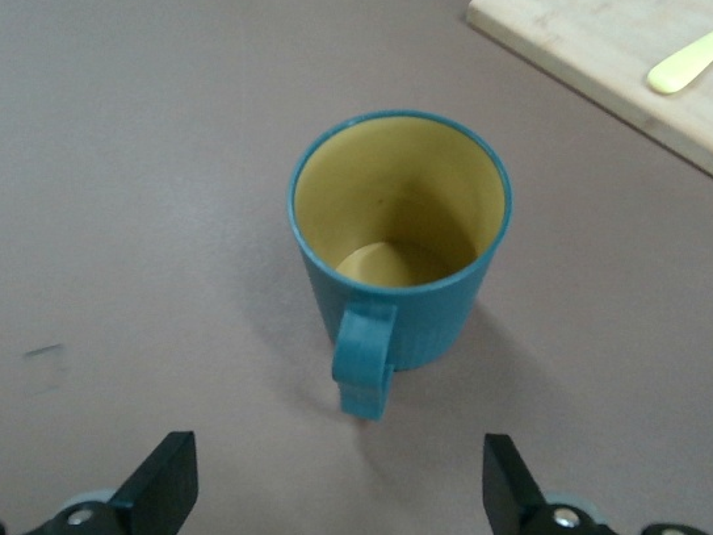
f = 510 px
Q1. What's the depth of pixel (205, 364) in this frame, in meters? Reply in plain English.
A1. From the viewpoint of this photo, pixel (205, 364) is 0.256 m away.

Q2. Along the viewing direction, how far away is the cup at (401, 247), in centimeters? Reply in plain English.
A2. Looking through the camera, the cup at (401, 247) is about 28.0 cm away.

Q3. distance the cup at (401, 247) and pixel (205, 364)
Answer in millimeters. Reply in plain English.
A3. distance from the cup at (401, 247) to pixel (205, 364) is roughly 119 mm

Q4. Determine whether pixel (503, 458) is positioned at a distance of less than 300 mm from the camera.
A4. Yes

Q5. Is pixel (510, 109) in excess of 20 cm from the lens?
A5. Yes

